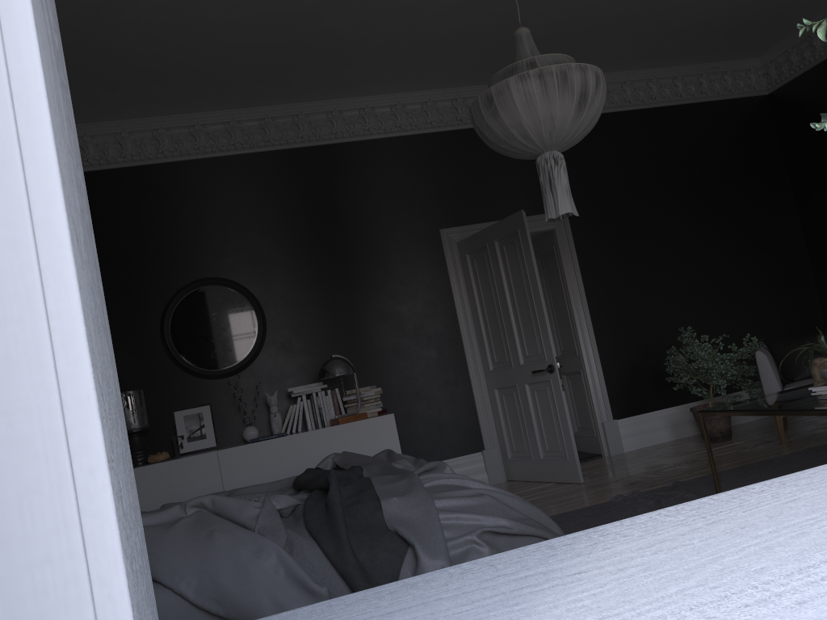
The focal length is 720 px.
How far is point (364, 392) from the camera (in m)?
6.463
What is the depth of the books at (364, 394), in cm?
645.4
